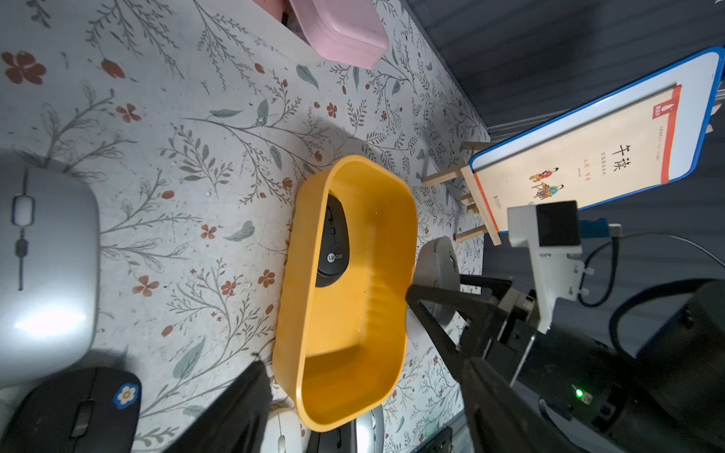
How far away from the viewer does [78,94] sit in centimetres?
16.0

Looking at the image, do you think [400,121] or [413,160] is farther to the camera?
[413,160]

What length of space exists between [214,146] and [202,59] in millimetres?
65

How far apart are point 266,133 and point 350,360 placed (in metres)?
0.27

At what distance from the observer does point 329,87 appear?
1.018ft

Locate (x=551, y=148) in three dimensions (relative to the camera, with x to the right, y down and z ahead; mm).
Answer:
(290, -111, 392)

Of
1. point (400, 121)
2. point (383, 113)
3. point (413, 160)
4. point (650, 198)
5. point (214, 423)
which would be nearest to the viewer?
point (214, 423)

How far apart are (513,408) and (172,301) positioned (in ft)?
0.74

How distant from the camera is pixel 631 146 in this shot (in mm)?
375

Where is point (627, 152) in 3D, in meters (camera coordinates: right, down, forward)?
(0.397, -0.103, 0.383)

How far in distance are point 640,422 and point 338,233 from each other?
0.25 meters

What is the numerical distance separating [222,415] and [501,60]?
707 mm

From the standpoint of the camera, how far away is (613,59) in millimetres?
513

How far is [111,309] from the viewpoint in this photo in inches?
6.78

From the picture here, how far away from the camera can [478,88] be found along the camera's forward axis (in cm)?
64.6

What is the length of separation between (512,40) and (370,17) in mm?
435

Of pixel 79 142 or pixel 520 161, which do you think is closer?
pixel 79 142

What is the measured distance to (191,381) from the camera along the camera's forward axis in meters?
0.21

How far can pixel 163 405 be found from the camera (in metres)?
0.19

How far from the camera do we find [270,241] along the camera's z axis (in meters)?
0.26

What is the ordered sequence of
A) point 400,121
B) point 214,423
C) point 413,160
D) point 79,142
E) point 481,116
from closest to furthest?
point 214,423, point 79,142, point 400,121, point 413,160, point 481,116

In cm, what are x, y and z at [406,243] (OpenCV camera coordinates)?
(5.8, 2.1, 33.8)

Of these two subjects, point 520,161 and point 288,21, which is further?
point 520,161
